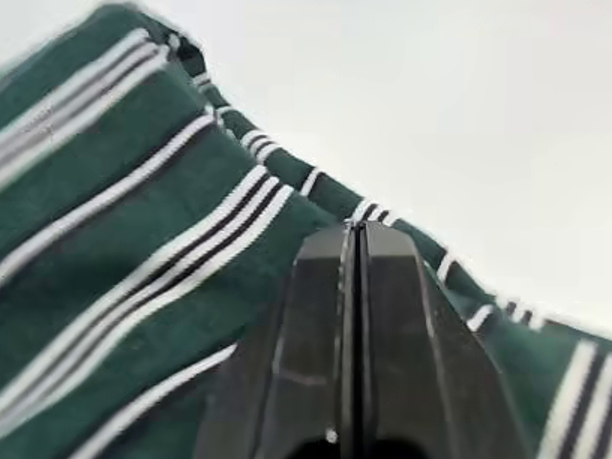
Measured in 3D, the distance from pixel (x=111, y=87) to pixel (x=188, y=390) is 8.7 cm.
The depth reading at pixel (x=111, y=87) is 13.2 cm.
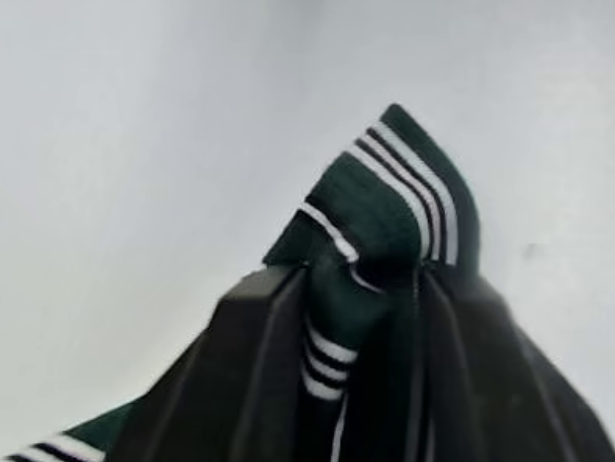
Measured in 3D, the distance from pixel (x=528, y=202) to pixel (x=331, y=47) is 6.3 cm.
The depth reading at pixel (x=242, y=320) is 7.2 cm.
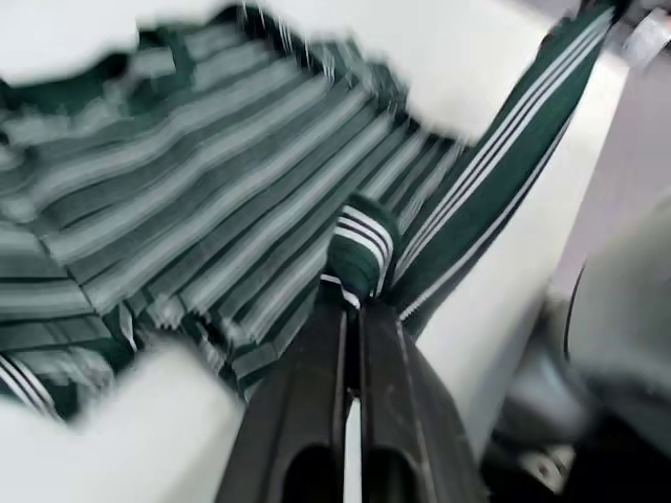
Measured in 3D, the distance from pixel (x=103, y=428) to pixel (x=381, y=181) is 25.8 cm.
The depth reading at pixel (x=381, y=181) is 28.9 cm.
